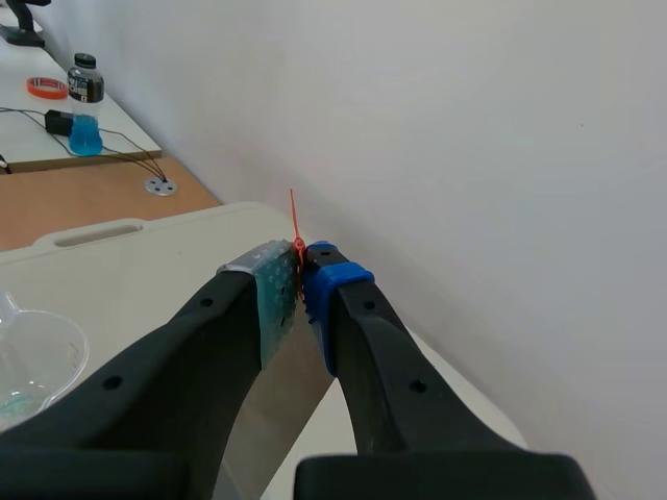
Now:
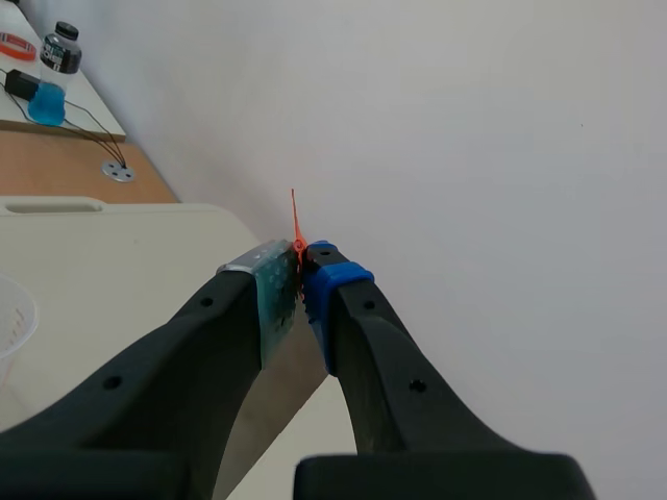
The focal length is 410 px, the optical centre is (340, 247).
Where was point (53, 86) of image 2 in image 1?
[86, 118]
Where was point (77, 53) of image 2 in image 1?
[99, 80]
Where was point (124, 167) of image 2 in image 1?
[165, 181]
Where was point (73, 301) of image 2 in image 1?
[129, 323]
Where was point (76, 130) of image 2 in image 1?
[115, 155]
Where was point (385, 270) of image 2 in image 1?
[437, 236]
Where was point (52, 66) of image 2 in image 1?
[80, 98]
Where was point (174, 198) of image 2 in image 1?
[216, 201]
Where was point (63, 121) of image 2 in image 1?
[101, 149]
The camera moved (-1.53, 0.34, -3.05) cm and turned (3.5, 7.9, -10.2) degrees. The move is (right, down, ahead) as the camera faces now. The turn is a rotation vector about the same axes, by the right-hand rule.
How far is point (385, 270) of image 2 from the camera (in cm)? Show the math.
Same point in image 1: (437, 236)
Lens distortion: small
Without the rotation = (437, 236) rotated by (-3.5, -7.9, 10.2) degrees = (377, 273)
Shift in x = 377 - 385 = -8 px, too small to triangulate
Depth ≈ 71.1 cm
